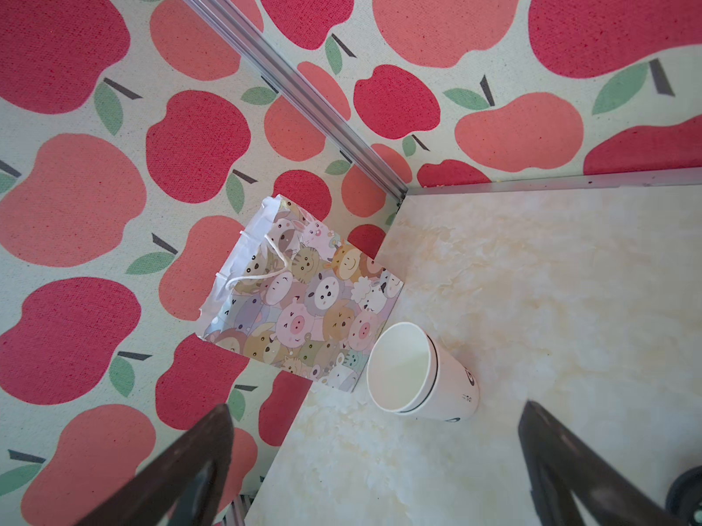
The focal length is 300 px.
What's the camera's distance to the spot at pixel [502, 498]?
Around 29.7 cm
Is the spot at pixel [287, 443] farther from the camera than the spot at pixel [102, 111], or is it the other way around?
The spot at pixel [287, 443]
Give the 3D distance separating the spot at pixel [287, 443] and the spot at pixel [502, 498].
Around 42.1 cm
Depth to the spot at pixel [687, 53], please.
Around 23.1 cm
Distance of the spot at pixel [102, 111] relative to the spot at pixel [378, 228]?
Around 52.3 cm
